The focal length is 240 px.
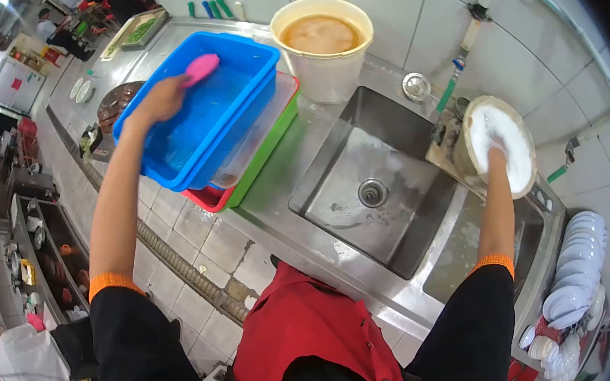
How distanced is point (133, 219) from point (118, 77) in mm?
1130

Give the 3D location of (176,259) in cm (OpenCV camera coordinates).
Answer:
(-98.6, 52.1, 157.0)

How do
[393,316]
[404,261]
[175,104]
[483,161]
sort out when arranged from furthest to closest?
[404,261], [393,316], [483,161], [175,104]

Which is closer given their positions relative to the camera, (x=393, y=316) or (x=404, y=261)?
(x=393, y=316)

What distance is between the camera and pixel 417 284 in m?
0.562

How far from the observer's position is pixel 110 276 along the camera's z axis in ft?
0.660

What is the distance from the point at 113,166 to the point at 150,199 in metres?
1.720

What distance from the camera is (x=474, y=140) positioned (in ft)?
1.422

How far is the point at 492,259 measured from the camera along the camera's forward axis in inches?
10.71

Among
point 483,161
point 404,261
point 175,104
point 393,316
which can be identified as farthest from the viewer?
point 404,261

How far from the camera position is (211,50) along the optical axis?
41.8cm

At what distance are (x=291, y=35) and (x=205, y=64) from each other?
0.782ft

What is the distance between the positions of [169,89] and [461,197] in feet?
2.472

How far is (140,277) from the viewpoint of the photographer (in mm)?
1553

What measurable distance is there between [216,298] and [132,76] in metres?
1.522

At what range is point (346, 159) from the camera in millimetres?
975

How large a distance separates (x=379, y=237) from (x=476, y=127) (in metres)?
0.579

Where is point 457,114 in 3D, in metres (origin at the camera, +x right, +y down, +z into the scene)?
(0.479, -0.248, 0.603)

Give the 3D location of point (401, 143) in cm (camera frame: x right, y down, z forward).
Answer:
(41.1, -20.4, 94.1)

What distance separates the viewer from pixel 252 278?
144.2 cm

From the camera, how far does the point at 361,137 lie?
967mm
